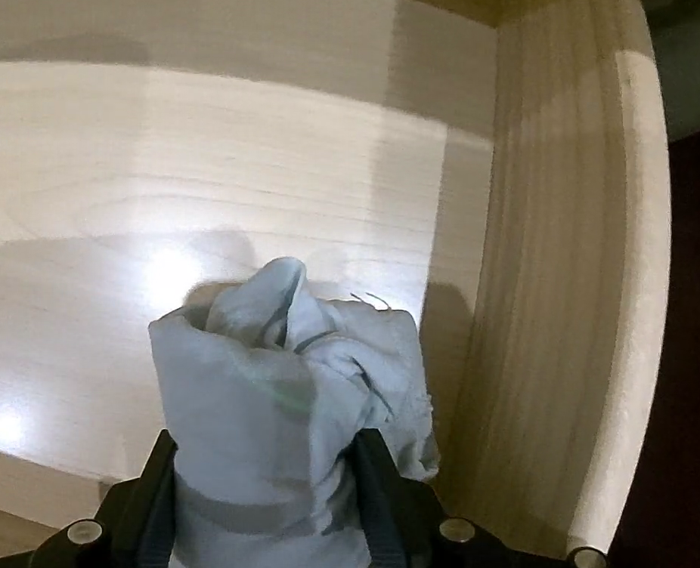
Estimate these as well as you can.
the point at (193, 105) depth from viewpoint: 12.7 cm
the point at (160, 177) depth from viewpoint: 12.4 cm
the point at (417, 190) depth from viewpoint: 14.0 cm
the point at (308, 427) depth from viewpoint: 9.5 cm
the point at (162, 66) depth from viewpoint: 12.5 cm
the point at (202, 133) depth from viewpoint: 12.7 cm
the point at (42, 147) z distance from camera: 11.6 cm
